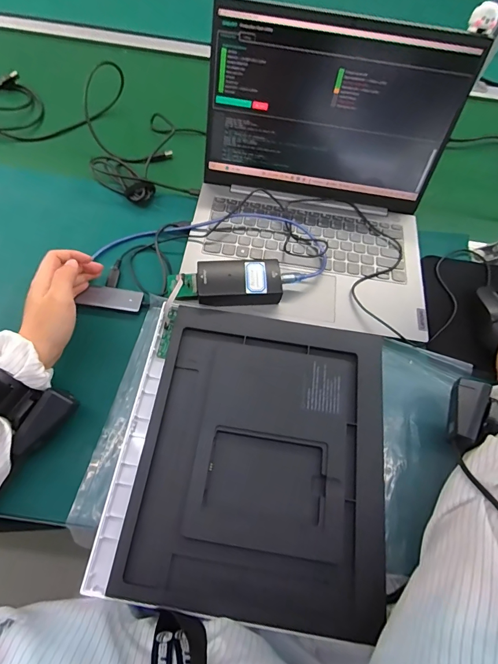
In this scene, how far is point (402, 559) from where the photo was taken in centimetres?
35.0

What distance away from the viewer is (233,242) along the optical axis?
0.494 meters

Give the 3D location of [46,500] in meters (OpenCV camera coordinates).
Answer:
(-0.206, 0.172, 0.348)

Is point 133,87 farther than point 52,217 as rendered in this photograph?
Yes

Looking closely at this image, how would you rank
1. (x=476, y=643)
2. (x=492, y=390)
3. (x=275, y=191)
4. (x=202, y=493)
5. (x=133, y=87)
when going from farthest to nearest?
(x=133, y=87), (x=275, y=191), (x=492, y=390), (x=202, y=493), (x=476, y=643)

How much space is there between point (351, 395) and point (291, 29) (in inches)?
17.07

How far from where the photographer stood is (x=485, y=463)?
12.93 inches

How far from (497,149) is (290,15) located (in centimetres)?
49.1

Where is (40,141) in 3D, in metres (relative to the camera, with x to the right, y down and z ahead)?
(-0.342, -0.311, 0.573)

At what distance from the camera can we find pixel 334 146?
1.658 feet

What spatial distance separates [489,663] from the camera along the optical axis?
0.205m

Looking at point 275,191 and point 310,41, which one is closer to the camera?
point 310,41

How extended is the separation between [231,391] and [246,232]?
0.235m

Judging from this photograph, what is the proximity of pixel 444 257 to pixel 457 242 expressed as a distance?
0.137ft

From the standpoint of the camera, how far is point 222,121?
493mm

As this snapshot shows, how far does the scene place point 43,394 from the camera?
0.345 metres

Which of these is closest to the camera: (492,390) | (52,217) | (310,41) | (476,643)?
(476,643)

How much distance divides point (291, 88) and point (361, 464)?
1.524 ft

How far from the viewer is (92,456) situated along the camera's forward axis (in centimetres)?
36.8

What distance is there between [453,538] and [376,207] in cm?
44.2

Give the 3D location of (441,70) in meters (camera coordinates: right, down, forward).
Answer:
(0.231, -0.315, 0.445)

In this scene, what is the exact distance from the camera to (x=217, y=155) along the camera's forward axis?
52.1cm

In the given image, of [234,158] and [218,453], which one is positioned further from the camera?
[234,158]
